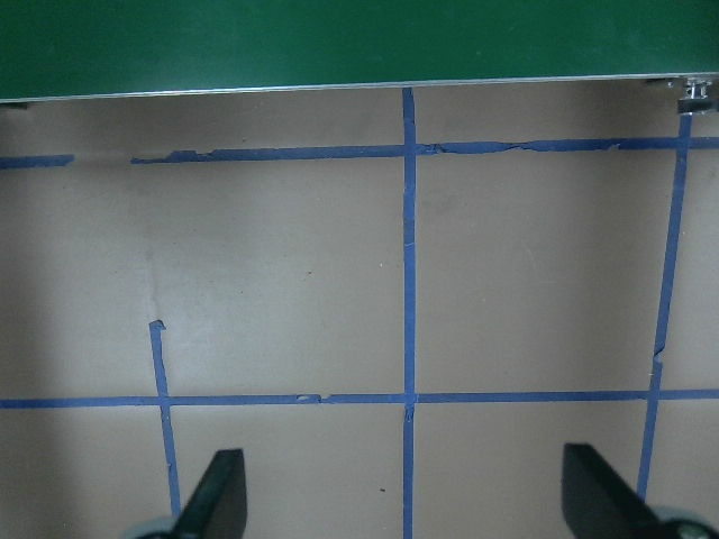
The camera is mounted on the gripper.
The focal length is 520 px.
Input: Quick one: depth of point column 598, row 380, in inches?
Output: 19.9 in
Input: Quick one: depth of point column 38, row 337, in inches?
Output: 20.0 in
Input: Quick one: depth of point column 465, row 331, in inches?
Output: 19.6 in
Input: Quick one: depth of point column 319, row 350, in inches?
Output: 19.9 in
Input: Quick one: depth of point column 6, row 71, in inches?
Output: 15.3 in
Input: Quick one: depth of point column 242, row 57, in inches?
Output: 14.9 in
